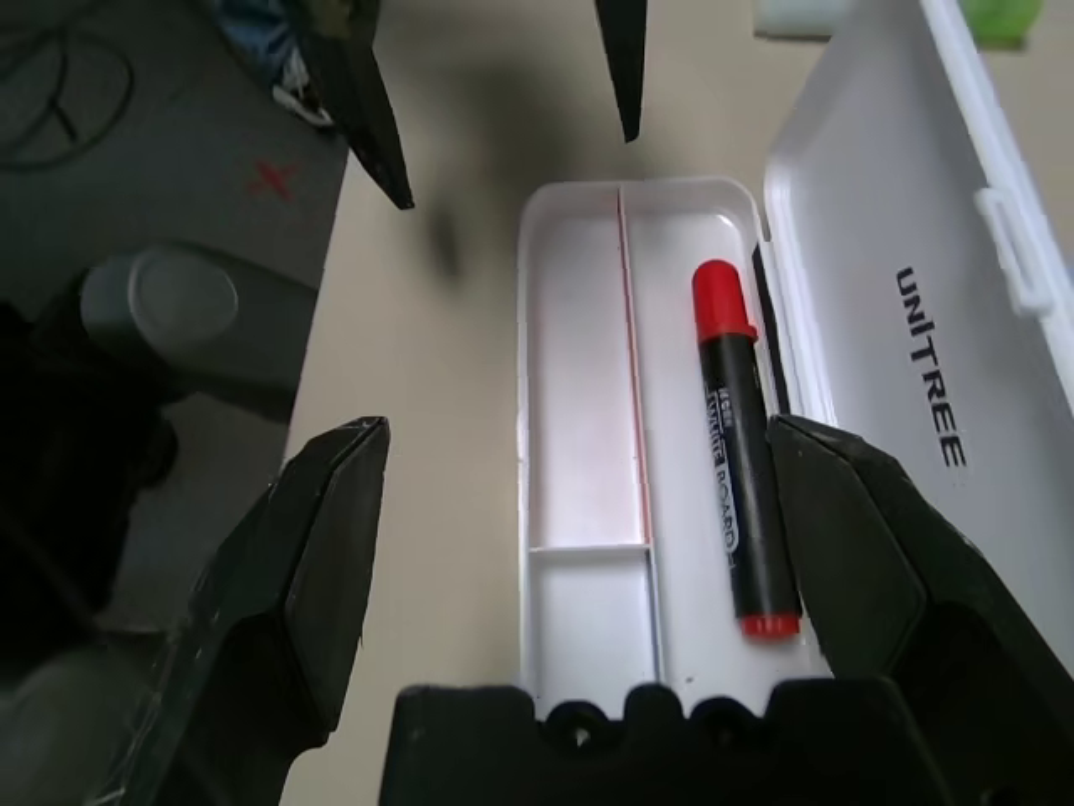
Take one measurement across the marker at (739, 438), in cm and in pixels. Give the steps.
Real span ~ 12.1 cm
Endpoints: (711, 261), (771, 639)
Span in pixels = sqrt((771 - 711)**2 + (639 - 261)**2) = 383 px
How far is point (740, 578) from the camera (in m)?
0.187
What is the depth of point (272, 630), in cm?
7.4
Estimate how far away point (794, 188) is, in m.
0.223
